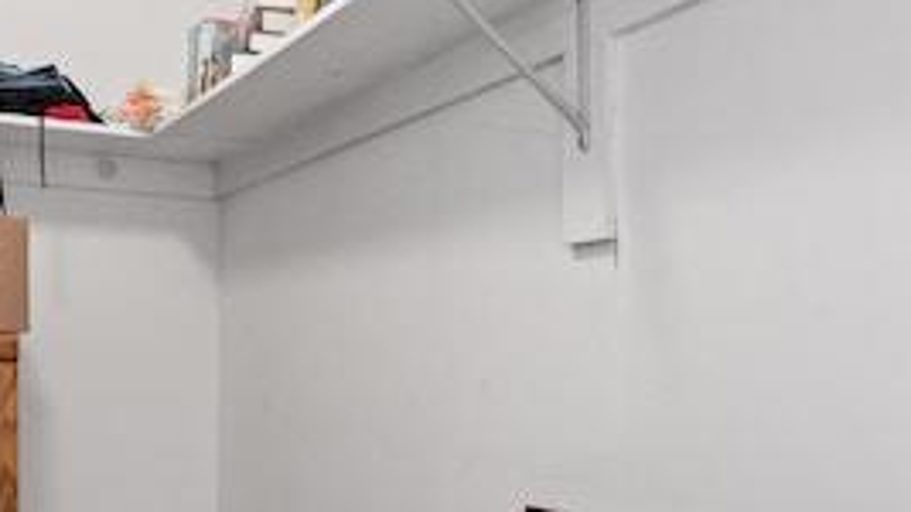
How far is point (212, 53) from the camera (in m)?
2.289
